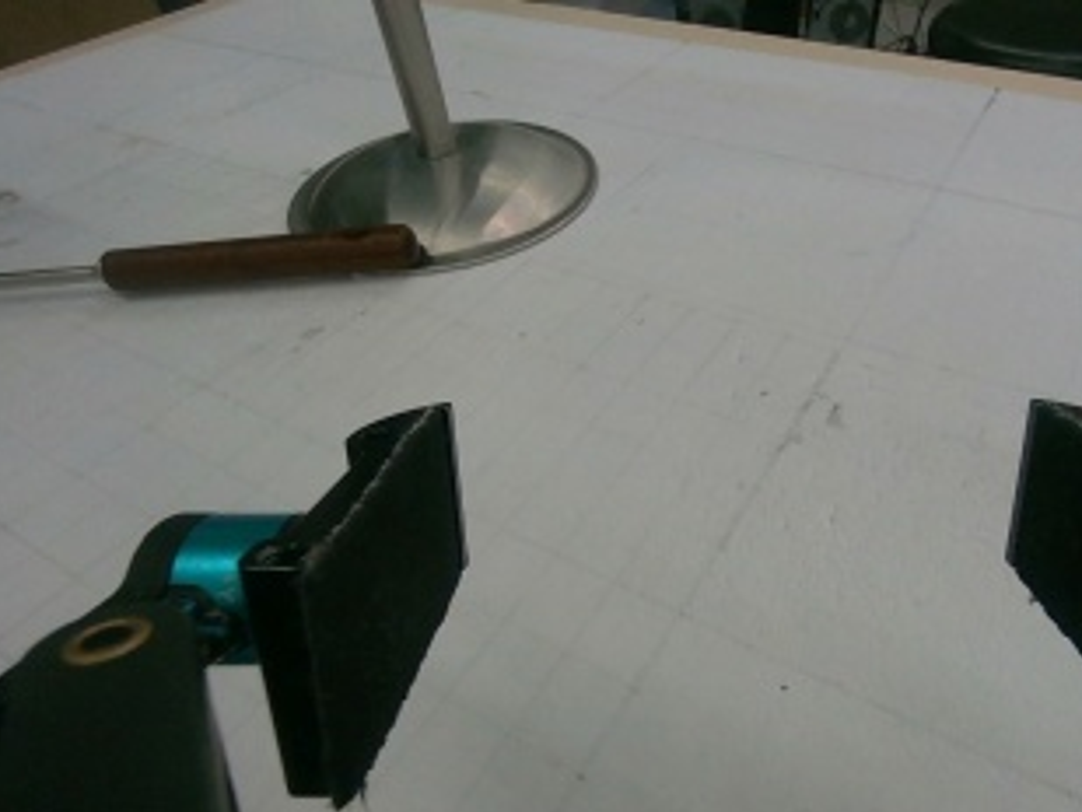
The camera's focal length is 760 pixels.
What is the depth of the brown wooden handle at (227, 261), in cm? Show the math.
Real span ~ 12.9 cm
Edges: (103, 273), (417, 245)
Apparent span = sqrt((417 - 103)**2 + (273 - 245)**2) = 315 px
Distance from the camera = focal length * real span / apparent span = 760 * 12.9 / 315 = 31.1 cm
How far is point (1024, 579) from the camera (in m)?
0.099
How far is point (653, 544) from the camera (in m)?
0.215
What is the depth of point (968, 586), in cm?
20.1
